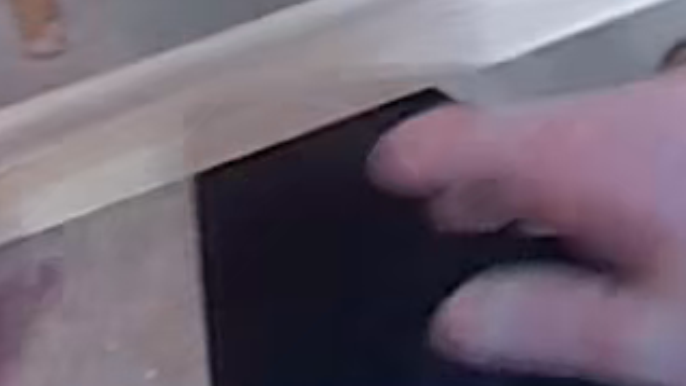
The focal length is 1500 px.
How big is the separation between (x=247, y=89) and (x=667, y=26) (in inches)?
33.36

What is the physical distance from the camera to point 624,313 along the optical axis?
372 millimetres

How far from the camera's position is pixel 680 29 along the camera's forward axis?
1277mm

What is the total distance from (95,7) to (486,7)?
28.56 inches

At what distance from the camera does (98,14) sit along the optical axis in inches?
46.20

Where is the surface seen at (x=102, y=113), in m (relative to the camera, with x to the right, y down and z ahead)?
(-0.076, -0.025, 0.476)

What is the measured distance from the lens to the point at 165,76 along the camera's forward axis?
476mm

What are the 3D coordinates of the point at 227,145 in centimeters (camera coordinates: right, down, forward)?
(-3.7, -1.5, 48.3)

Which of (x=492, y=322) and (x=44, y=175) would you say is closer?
(x=492, y=322)

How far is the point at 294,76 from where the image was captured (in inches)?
19.06

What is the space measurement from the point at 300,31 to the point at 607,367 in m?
0.163

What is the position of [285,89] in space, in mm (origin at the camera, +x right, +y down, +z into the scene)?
(-18, -34, 484)

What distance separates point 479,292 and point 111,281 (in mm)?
894

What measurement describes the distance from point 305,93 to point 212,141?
0.111 ft

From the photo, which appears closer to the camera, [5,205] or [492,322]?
[492,322]

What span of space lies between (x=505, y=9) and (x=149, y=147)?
125mm

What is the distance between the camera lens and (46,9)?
0.779 metres

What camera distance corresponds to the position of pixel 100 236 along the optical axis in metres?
1.247

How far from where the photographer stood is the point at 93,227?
1239mm

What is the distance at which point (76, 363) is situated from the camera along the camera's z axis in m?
1.260
